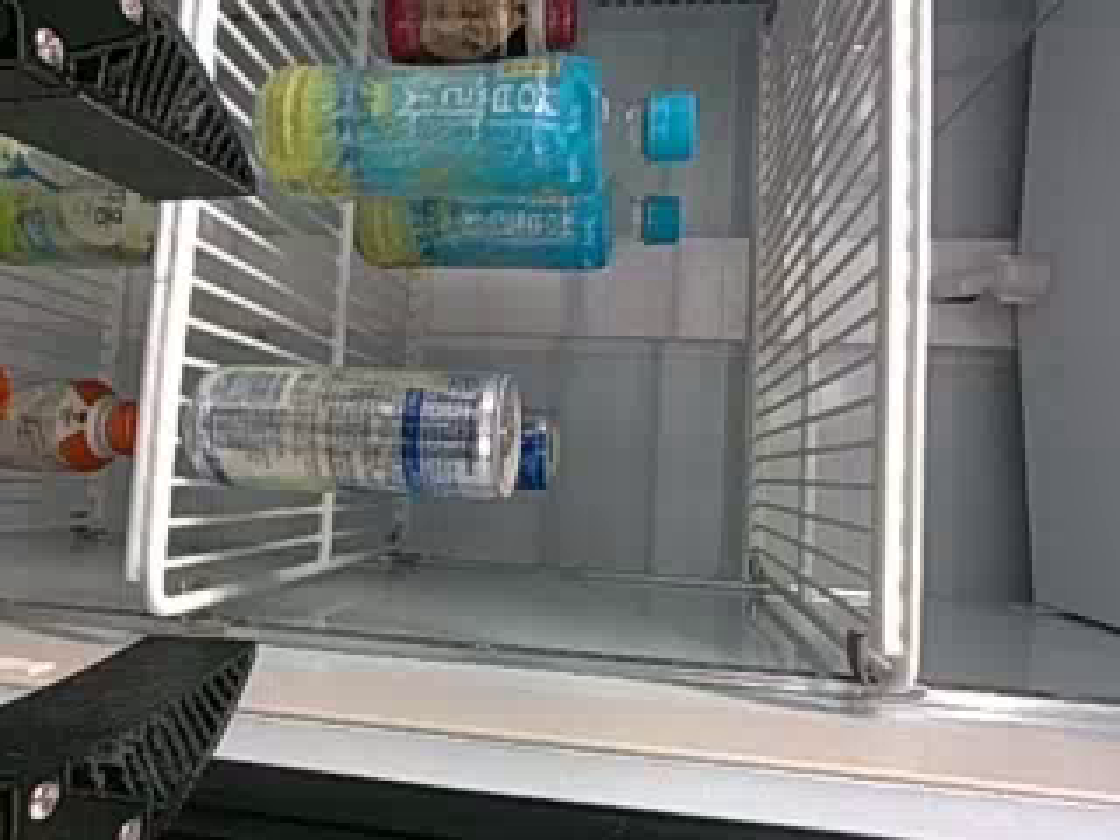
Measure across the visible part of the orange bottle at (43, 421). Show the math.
Real size ≈ 5.6 cm
Edges: (43, 386), (43, 470)
Apparent size = 470 − 386 = 84 px
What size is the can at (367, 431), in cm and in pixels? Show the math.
Real size ≈ 14.2 cm
Edges: (183, 423), (519, 438)
Apparent size = √((519 − 183)² + (438 − 423)²) = 336 px
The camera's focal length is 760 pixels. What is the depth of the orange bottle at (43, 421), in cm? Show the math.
Distance = focal length × real size / apparent size = 760 × 5.6 / 84 = 50.7 cm
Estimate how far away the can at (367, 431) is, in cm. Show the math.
Distance = focal length × real size / apparent size = 760 × 14.2 / 336 = 32.1 cm
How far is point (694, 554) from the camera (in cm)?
60.6
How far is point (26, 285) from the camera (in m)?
0.585
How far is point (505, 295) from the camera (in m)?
0.632
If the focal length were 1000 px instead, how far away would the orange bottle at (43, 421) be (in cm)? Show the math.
Distance = focal length × real size / apparent size = 1000 × 5.6 / 84 = 66.7 cm
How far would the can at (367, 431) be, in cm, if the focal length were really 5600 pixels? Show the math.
Distance = focal length × real size / apparent size = 5600 × 14.2 / 336 = 236.7 cm
